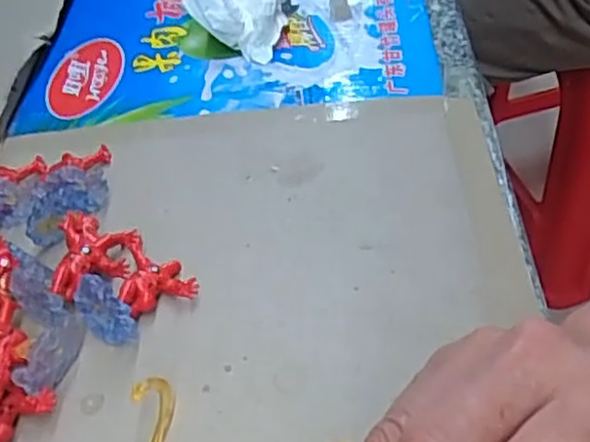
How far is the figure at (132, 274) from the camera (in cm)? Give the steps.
Edges: (62, 256), (198, 294)
Actual span ≈ 7.2 cm
Apparent span = √((198 - 62)² + (294 - 256)²) = 141 px
Focal length ≈ 720 px
Distance = focal length × actual span / apparent span = 720 × 7.2 / 141 = 36.8 cm
